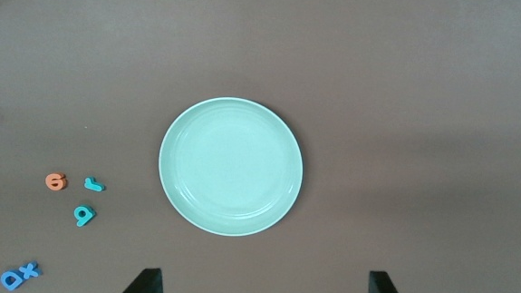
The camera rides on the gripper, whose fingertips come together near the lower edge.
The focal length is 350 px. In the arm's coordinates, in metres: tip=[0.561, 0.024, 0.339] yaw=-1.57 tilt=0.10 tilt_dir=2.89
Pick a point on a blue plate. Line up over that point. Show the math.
Blue plate: pixel (230, 159)
Where the gripper would land: (287, 145)
Gap right in the picture ≈ -0.082 m
Gap up in the picture ≈ -0.022 m
Picture right, in the arm's axes = (cos(yaw), sin(yaw)) = (cos(-1.57), sin(-1.57)) = (0.001, -1.000)
Picture up, in the arm's axes = (-sin(yaw), cos(yaw)) = (1.000, 0.001)
Move = gap right × picture right + gap up × picture up = -0.082 × (0.001, -1.000) + (-0.022) × (1.000, 0.001) = (-0.022, 0.082) m
Goal = tip + move = (0.561, 0.024) + (-0.022, 0.082) = (0.539, 0.106) m
Length of the move = √((-0.022)² + 0.082²) = 0.085 m
Lined up before moving (within 0.02 m)? 0.085 ≥ 0.02, so no
